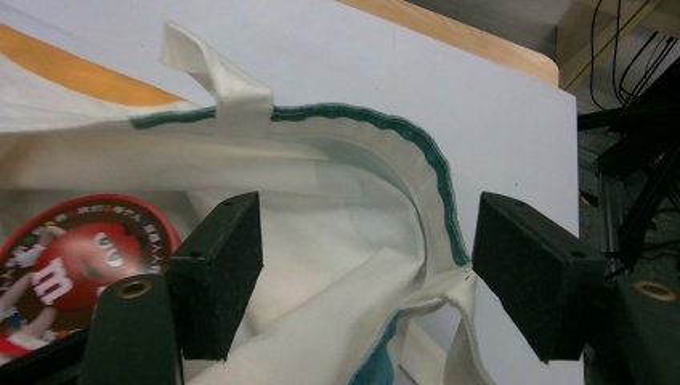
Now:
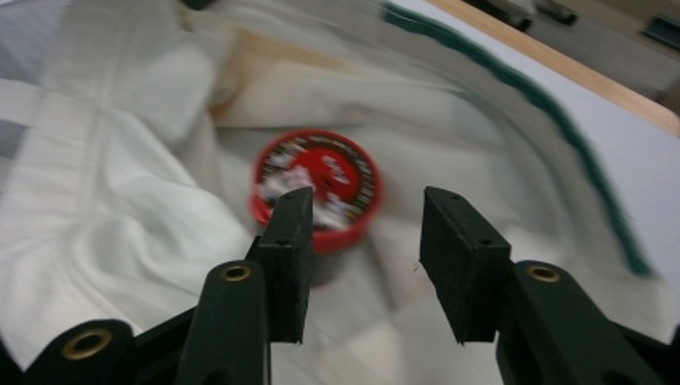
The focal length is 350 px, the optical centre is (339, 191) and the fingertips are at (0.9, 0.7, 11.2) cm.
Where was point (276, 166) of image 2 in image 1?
[20, 266]
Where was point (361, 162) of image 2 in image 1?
[149, 229]
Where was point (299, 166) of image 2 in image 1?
[54, 259]
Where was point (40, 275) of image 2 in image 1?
out of view
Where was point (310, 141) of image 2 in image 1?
[76, 216]
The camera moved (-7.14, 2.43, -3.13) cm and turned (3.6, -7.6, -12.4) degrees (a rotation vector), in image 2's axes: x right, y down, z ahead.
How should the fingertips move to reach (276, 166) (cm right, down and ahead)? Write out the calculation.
In image 1: (20, 266)
Lens distortion: small
With the camera's turn undone = (20, 266) rotated by (-3.6, 7.6, 12.4) degrees = (84, 221)
Disparity in x = 84 − 276 = -192 px
Pixels from centre = 84 − 339 = -255 px
Depth = (focal length × move right − pixels from centre × move ahead) / disparity = (350 × (-7.14) − (-255) × (-3.13)) / (-192) = (-2499 − 798.15) / (-192) = -3297.15 / (-192) = 17.2 cm
Right of the camera = (x − centre x) × depth / focal length = (276 − 339) × 17.2 / 350 = -3.1 cm
Down from the camera = (y − centre y) × depth / focal length = (166 − 191) × 17.2 / 350 = -1.2 cm
From the fingertips = (right, down, depth) − fingertips = (-3.1, -1.2, 17.2) − (0.9, 0.7, 11.2) = (-4.0, -1.9, 6.0) cm
Would closing now pinch that exact spot? no
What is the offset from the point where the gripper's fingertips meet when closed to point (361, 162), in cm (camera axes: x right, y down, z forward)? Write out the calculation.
In image 1: (149, 229)
Lens distortion: small
With the camera's turn undone = (149, 229) rotated by (-3.6, 7.6, 12.4) degrees = (199, 214)
Disparity in x = 199 − 361 = -162 px
Pixels from centre = 199 − 339 = -140 px
Depth = (focal length × move right − pixels from centre × move ahead) / disparity = (350 × (-7.14) − (-140) × (-3.13)) / (-162) = (-2499 − 438.2) / (-162) = -2937.2 / (-162) = 18.1 cm
Right of the camera = (x − centre x) × depth / focal length = (361 − 339) × 18.1 / 350 = 1.1 cm
Down from the camera = (y − centre y) × depth / focal length = (162 − 191) × 18.1 / 350 = -1.5 cm
From the fingertips = (right, down, depth) − fingertips = (1.1, -1.5, 18.1) − (0.9, 0.7, 11.2) = (0.2, -2.2, 6.9) cm
Would closing now pinch that exact spot? no
